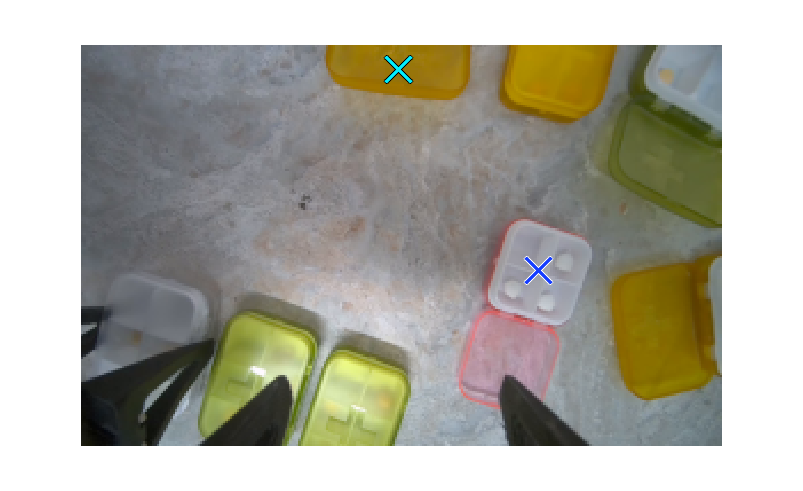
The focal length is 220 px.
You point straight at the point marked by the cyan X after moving 0.4 cm to the right and 12.8 cm up.
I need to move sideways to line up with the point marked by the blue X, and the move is 11.6 cm to the right.
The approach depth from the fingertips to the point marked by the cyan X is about 13.8 cm.
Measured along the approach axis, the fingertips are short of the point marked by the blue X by 9.4 cm.
